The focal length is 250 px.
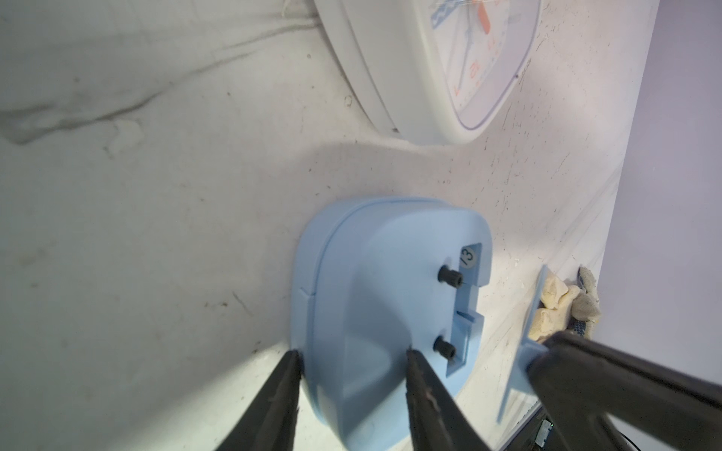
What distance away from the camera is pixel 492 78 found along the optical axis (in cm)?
11.1

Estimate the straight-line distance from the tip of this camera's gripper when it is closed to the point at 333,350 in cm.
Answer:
2.3

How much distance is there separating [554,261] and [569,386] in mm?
302

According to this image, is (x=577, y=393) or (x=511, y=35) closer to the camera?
(x=577, y=393)

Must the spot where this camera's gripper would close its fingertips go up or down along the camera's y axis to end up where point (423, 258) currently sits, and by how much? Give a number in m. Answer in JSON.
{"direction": "up", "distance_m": 0.038}

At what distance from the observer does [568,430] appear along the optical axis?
0.07 m

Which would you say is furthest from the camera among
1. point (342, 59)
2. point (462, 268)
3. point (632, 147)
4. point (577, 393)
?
point (632, 147)

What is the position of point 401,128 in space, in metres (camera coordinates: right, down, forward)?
(0.018, -0.035, 0.102)

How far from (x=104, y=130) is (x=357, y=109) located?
0.08 metres

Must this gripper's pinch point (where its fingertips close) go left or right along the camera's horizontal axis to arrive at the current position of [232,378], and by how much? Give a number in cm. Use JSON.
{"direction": "left", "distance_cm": 4.7}

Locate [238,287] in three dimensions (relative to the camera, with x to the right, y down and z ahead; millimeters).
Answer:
(-43, 22, 93)

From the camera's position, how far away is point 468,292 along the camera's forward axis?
0.384 feet

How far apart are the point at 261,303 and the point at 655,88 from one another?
0.77m

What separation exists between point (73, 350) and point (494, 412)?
0.34m

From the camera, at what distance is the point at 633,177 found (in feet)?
1.67

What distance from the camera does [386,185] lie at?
12.5cm

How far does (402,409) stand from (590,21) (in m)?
0.39

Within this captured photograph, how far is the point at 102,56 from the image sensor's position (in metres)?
0.06

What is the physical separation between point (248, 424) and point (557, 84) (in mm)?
322

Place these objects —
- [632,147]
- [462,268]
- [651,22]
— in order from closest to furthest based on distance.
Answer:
[462,268]
[651,22]
[632,147]

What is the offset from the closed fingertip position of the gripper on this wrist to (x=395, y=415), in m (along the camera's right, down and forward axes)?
(0.015, 0.018, 0.000)

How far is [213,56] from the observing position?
0.08 meters

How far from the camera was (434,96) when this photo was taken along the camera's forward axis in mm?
83

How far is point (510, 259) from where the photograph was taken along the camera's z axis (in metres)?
0.23

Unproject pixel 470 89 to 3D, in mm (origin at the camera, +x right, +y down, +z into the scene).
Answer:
(50, -53, 109)

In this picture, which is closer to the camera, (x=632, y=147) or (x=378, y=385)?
(x=378, y=385)
